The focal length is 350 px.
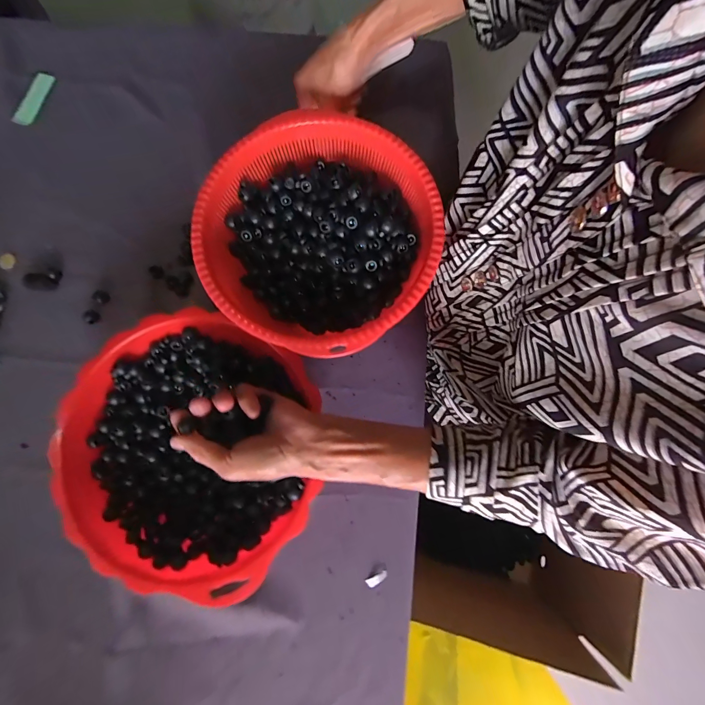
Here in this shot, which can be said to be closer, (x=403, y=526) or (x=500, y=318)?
(x=500, y=318)

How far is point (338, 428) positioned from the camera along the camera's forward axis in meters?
0.288

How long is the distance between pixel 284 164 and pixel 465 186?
7.72 inches

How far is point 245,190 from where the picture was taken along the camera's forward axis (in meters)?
0.366

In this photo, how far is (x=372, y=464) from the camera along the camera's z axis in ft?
0.921

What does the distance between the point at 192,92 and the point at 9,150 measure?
25.2 cm

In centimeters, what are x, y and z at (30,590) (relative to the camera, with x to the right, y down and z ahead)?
(-33.6, 24.8, 36.1)

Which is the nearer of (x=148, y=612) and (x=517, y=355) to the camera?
(x=517, y=355)

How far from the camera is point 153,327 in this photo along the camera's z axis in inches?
13.27

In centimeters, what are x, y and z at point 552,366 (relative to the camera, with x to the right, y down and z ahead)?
(14.7, 1.0, 25.5)

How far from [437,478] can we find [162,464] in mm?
268

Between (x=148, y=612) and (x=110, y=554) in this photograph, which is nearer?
(x=110, y=554)

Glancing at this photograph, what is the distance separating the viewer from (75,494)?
32.1 cm

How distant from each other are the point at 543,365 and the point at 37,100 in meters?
0.682

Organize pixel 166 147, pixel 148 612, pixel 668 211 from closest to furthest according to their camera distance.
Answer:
pixel 668 211 < pixel 148 612 < pixel 166 147

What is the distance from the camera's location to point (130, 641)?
1.141 feet

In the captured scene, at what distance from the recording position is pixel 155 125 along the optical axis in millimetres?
461

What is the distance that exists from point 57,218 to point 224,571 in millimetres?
470

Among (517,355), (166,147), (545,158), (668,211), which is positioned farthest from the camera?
(166,147)

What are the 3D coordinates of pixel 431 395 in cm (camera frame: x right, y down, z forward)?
(10.0, 5.4, 43.9)

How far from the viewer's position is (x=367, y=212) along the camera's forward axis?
0.351 m

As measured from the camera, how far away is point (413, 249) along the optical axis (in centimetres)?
35.8

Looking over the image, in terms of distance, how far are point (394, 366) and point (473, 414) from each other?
104 mm
